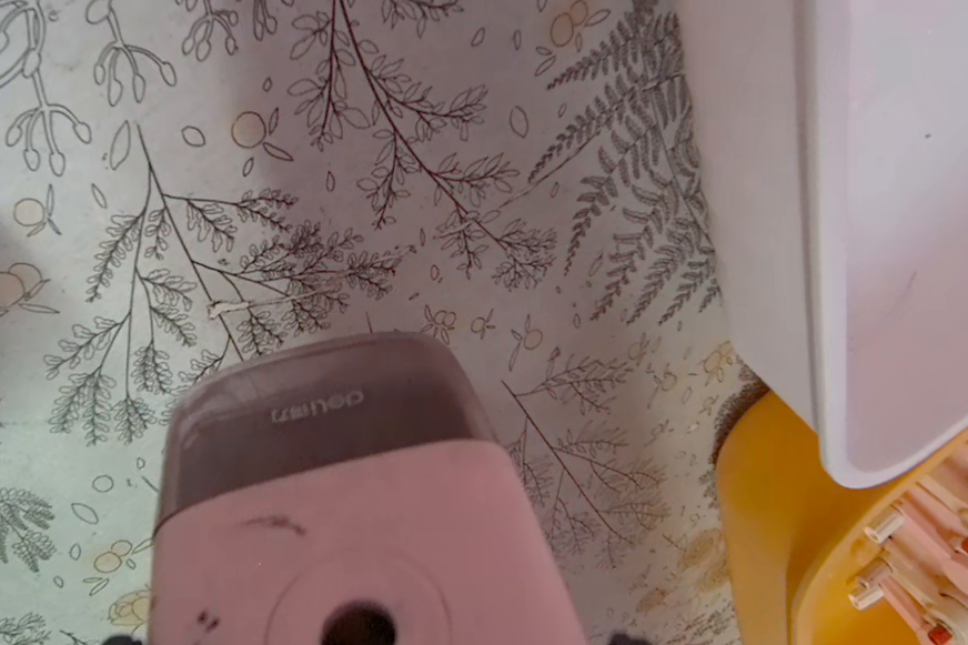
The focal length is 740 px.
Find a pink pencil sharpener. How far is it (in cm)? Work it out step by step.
Pixel: (363, 588)
Edges: (151, 607), (574, 607)
Size in the image = 574 - 151 = 423 px
Actual size: about 5.4 cm
Depth = focal length * actual size / size in the image = 740 * 5.4 / 423 = 9.4 cm
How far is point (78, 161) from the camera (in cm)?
17.5
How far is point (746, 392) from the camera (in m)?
0.351
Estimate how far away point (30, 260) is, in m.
0.181
